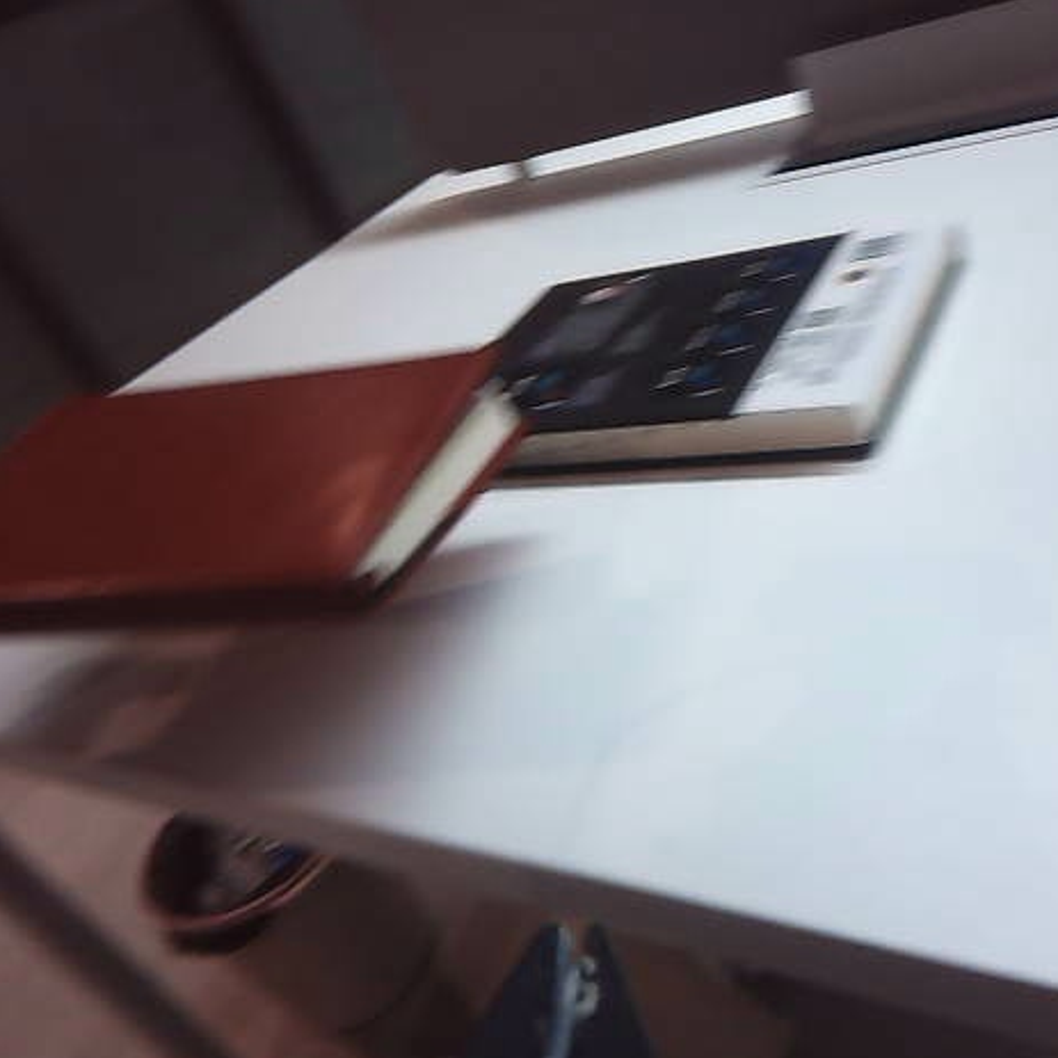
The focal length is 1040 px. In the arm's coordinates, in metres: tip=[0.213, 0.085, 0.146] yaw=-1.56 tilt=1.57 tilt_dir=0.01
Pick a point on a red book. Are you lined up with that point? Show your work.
Red book: pixel (275, 497)
Going straight down, the gripper lands: below the picture
Error right in the picture ≈ -0.149 m
Error up in the picture ≈ 0.237 m
Picture right, in the arm's axes = (cos(yaw), sin(yaw)) = (cos(-1.56), sin(-1.56)) = (0.011, -1.000)
Picture up, in the arm's axes = (-sin(yaw), cos(yaw)) = (1.000, 0.011)
Move = error right * picture right + error up * picture up = -0.149 * (0.011, -1.000) + 0.237 * (1.000, 0.011) = (0.235, 0.152) m
Goal = tip + move = (0.213, 0.085) + (0.235, 0.152) = (0.448, 0.237) m
Length of the move = sqrt(0.235^2 + 0.152^2) = 0.280 m
Lined up (within 0.02 m)? 0.280 >= 0.02, so no
